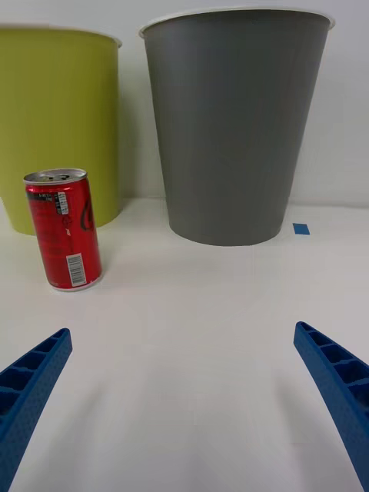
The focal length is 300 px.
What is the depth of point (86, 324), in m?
0.242
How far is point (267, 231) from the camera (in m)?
0.371
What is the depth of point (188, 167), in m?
0.333
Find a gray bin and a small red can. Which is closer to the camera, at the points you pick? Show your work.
Gray bin: at (231, 111), depth ≈ 28.8 cm
Small red can: at (61, 209), depth ≈ 24.5 cm
Depths: 24.5 < 28.8
Closer to the camera: small red can
